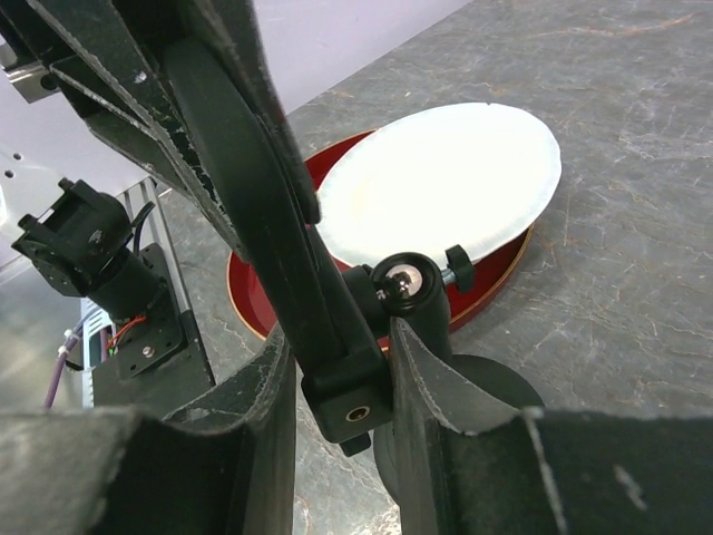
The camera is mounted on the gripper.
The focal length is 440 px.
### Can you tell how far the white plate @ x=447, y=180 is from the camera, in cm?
Close to 40.3 cm.

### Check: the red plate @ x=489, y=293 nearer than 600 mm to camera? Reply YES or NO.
YES

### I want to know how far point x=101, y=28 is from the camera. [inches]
Roughly 3.8 in.

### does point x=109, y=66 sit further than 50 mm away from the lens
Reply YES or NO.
YES

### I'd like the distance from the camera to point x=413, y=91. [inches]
Its depth is about 23.5 in.

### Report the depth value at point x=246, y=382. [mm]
88 mm or so.

